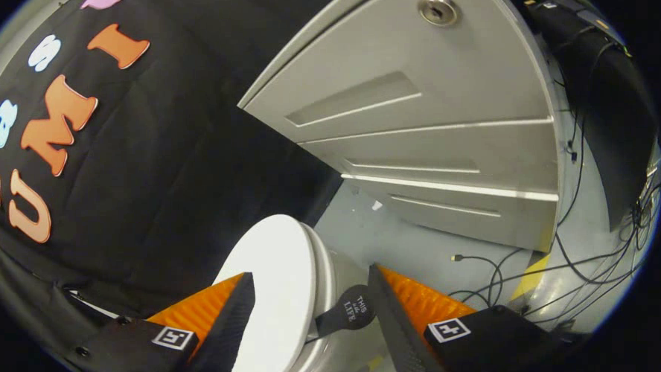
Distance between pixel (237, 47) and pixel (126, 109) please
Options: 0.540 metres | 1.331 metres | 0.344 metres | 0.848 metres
0.540 metres
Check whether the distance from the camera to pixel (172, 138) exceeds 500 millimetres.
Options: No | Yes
Yes
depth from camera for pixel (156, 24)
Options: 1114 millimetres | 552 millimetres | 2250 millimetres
552 millimetres
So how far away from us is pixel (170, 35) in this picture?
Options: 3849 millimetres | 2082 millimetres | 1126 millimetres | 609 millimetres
609 millimetres
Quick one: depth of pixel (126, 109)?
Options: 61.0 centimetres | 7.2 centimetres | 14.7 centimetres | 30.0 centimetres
61.0 centimetres
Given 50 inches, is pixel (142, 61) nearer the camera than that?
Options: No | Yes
Yes
